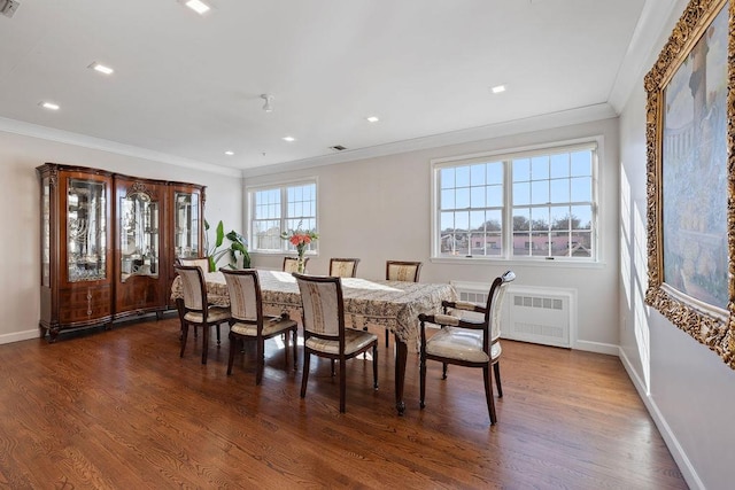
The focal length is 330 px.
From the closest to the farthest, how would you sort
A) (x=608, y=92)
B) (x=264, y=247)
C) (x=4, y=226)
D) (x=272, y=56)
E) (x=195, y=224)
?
(x=272, y=56) → (x=608, y=92) → (x=4, y=226) → (x=195, y=224) → (x=264, y=247)

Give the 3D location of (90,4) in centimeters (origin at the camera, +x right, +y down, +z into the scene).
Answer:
(-171, -148, 205)

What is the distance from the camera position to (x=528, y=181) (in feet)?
13.8

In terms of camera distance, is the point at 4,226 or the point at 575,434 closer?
the point at 575,434

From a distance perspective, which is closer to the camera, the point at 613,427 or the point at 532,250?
the point at 613,427

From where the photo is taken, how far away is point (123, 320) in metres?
4.89

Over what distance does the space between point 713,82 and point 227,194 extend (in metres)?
6.81

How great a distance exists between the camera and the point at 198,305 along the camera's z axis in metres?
3.46

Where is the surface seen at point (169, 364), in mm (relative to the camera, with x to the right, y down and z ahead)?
(-2014, 1214, 3391)

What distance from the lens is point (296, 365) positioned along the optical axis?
332 cm

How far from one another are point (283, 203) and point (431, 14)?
191 inches

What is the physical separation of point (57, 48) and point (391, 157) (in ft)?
12.4

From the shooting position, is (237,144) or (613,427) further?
(237,144)

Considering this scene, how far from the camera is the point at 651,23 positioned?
223 cm

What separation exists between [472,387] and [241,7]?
3290 millimetres

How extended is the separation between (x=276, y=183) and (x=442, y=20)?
191 inches

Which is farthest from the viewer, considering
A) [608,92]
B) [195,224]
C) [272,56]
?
[195,224]

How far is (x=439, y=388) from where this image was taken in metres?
2.86

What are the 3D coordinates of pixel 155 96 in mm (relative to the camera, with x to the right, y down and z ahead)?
(-2133, -1491, 3357)

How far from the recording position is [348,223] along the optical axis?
5590 millimetres

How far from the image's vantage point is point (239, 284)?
3.00 meters

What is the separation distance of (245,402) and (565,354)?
3.32 meters

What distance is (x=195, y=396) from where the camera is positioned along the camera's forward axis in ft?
8.89
